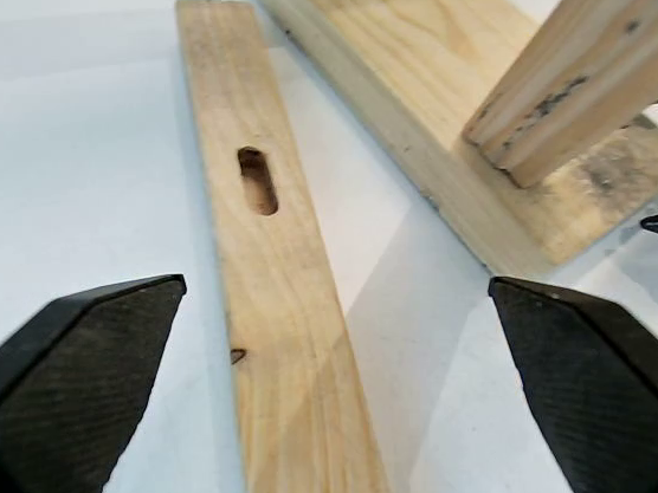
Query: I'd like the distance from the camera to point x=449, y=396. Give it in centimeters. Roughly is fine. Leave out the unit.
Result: 12
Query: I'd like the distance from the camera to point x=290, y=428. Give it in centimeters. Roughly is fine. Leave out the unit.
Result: 9
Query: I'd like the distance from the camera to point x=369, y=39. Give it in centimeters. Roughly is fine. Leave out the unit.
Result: 18
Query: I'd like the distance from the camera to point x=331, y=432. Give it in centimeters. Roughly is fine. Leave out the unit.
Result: 10
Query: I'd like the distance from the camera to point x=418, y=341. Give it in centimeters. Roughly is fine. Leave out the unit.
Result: 13
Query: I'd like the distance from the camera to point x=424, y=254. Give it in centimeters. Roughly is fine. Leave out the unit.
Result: 16
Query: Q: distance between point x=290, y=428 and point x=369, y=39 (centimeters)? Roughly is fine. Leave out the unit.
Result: 17
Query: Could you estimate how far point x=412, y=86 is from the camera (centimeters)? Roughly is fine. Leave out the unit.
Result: 16
